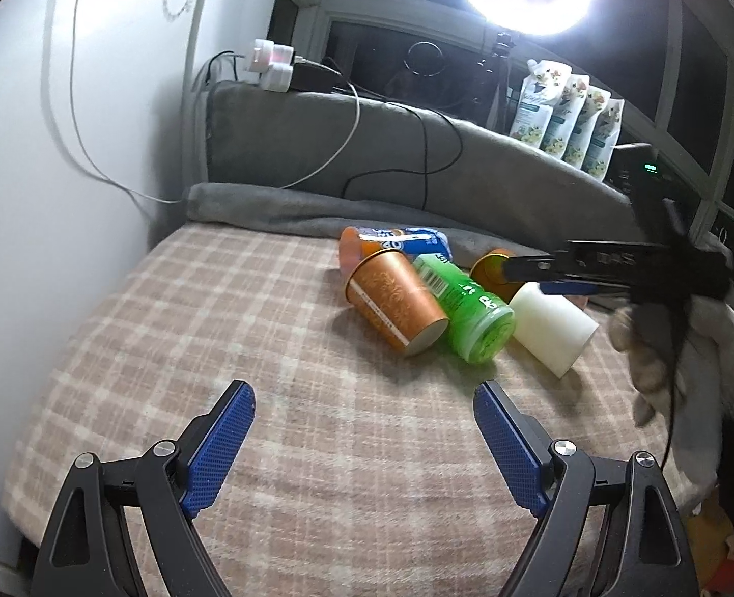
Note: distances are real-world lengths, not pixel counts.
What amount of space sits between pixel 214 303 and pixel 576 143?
743mm

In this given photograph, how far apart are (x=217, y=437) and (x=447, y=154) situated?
43.3 cm

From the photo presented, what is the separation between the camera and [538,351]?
0.965 feet

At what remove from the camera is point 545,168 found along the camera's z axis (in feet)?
1.304

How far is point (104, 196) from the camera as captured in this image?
265 millimetres

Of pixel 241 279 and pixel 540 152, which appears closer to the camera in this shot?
pixel 241 279

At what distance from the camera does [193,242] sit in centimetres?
36.3

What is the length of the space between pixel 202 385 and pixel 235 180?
1.138 feet

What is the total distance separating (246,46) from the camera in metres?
0.453

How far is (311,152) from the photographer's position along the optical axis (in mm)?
410

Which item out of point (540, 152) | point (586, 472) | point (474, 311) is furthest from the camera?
point (540, 152)

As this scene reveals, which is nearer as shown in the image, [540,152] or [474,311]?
[474,311]

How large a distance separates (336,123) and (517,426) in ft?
1.386

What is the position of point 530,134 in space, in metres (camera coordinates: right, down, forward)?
(0.339, -0.338, 0.520)

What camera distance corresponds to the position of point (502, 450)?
8.3 centimetres

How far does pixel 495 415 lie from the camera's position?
93 mm

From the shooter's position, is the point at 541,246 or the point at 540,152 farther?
the point at 541,246

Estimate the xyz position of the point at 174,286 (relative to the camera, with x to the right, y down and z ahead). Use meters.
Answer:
(-0.206, -0.013, 0.291)

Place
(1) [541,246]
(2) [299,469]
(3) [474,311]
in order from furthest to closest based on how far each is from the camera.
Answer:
(1) [541,246]
(3) [474,311]
(2) [299,469]

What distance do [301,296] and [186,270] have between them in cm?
14.2

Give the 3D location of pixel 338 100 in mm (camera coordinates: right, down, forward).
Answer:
(-39, -273, 368)

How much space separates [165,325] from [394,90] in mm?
1165

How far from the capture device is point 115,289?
0.265 meters
